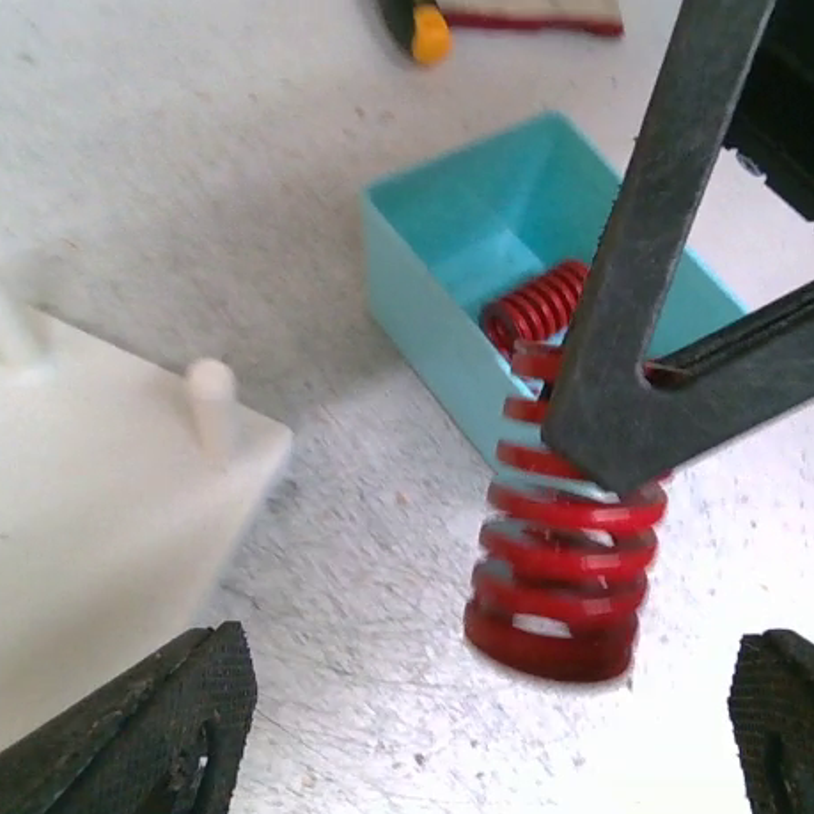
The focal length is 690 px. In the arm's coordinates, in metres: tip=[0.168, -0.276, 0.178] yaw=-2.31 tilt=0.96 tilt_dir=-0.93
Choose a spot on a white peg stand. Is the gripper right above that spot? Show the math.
White peg stand: at (80, 524)
Where the gripper would land: (378, 744)
Error right in the picture ≈ -0.108 m
Error up in the picture ≈ 0.065 m
Picture right, in the arm's axes = (cos(yaw), sin(yaw)) = (cos(-2.31), sin(-2.31)) = (-0.674, -0.739)
Picture up, in the arm's axes = (-sin(yaw), cos(yaw)) = (0.739, -0.674)
Move = error right · picture right + error up · picture up = -0.108 · (-0.674, -0.739) + 0.065 · (0.739, -0.674) = (0.121, 0.036) m
New position = tip + move = (0.168, -0.276) + (0.121, 0.036) = (0.289, -0.240) m
Length of the move = √(0.121² + 0.036²) = 0.126 m
Lined up (within 0.02 m)? 0.126 ≥ 0.02, so no
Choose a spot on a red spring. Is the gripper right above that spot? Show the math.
Red spring: at (538, 311)
Where the gripper would land: (378, 744)
Error right in the picture ≈ 0.053 m
Error up in the picture ≈ 0.172 m
Picture right, in the arm's axes = (cos(yaw), sin(yaw)) = (cos(-2.31), sin(-2.31)) = (-0.674, -0.739)
Picture up, in the arm's axes = (-sin(yaw), cos(yaw)) = (0.739, -0.674)
Move = error right · picture right + error up · picture up = 0.053 · (-0.674, -0.739) + 0.172 · (0.739, -0.674) = (0.091, -0.155) m
New position = tip + move = (0.168, -0.276) + (0.091, -0.155) = (0.259, -0.431) m
Length of the move = √(0.091² + (-0.155)²) = 0.180 m
Lined up (within 0.02 m)? 0.180 ≥ 0.02, so no
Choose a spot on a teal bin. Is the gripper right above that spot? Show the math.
Teal bin: at (461, 227)
Where the gripper would land: (378, 744)
Error right in the picture ≈ 0.019 m
Error up in the picture ≈ 0.217 m
Picture right, in the arm's axes = (cos(yaw), sin(yaw)) = (cos(-2.31), sin(-2.31)) = (-0.674, -0.739)
Picture up, in the arm's axes = (-sin(yaw), cos(yaw)) = (0.739, -0.674)
Move = error right · picture right + error up · picture up = 0.019 · (-0.674, -0.739) + 0.217 · (0.739, -0.674) = (0.148, -0.160) m
New position = tip + move = (0.168, -0.276) + (0.148, -0.160) = (0.316, -0.436) m
Length of the move = √(0.148² + (-0.160)²) = 0.218 m
Lined up (within 0.02 m)? 0.218 ≥ 0.02, so no
